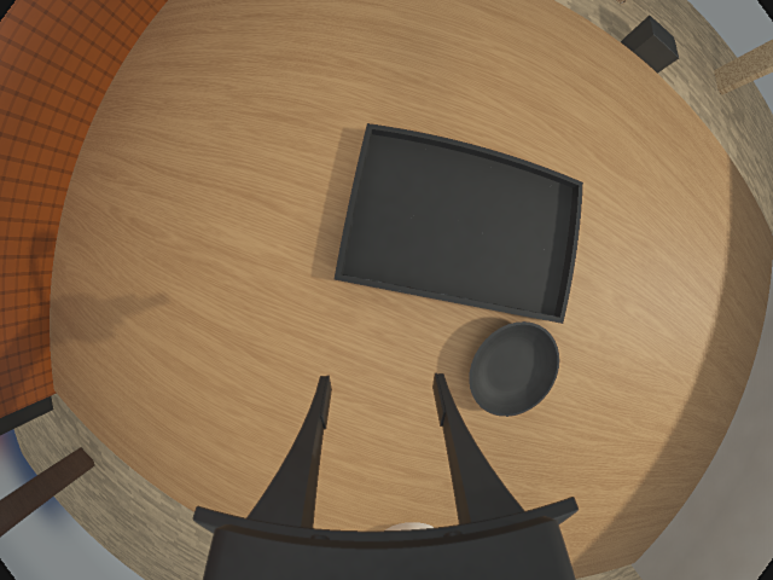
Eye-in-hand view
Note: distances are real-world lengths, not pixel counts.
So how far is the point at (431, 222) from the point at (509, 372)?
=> 0.179 m.
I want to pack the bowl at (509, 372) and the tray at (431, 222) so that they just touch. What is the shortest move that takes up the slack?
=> 0.005 m.
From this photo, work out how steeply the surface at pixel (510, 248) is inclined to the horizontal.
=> 0°.
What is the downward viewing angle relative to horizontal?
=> 85°.
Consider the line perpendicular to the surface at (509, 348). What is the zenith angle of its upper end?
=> 1°.
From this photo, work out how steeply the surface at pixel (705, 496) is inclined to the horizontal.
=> 90°.
